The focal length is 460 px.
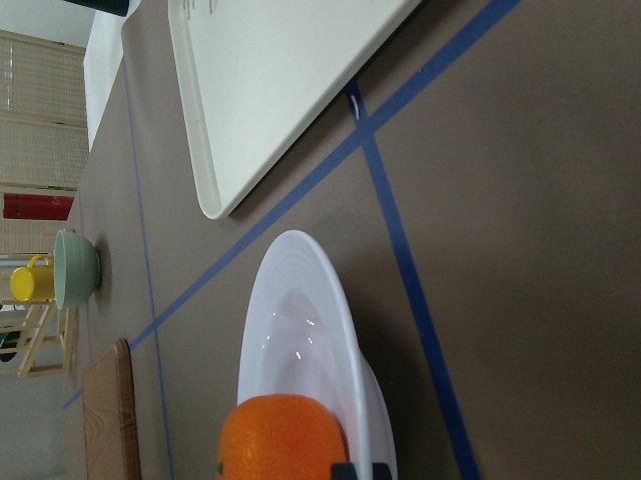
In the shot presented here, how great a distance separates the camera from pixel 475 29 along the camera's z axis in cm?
19.1

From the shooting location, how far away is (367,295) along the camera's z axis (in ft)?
0.796

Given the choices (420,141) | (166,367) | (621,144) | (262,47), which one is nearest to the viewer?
(621,144)

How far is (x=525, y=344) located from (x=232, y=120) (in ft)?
0.920

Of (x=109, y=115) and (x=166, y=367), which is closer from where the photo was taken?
(x=166, y=367)

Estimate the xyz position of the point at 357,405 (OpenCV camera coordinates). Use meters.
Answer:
(0.010, 0.049, 0.135)

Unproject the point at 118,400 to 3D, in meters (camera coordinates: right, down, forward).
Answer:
(-0.275, 0.220, 0.627)

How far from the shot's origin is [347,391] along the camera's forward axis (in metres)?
0.142

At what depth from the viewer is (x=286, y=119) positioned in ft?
0.998

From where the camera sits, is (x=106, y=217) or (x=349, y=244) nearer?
(x=349, y=244)

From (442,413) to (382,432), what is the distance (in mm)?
36

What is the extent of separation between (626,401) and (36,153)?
216.1cm

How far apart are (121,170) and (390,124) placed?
54.7cm

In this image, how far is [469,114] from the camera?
0.634ft

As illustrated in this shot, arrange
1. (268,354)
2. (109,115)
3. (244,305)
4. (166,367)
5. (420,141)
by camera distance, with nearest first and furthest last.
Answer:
(420,141)
(268,354)
(244,305)
(166,367)
(109,115)

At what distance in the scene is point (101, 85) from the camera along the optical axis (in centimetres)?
128.2

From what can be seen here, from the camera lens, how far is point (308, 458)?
0.557 ft

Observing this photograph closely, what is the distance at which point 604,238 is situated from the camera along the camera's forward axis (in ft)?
0.497

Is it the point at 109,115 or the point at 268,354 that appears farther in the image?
the point at 109,115

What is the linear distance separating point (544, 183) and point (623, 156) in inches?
1.04

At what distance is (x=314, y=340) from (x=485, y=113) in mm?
136

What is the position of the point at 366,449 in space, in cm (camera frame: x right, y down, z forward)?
(1.3, 6.0, 13.2)

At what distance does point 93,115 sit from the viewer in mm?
1372
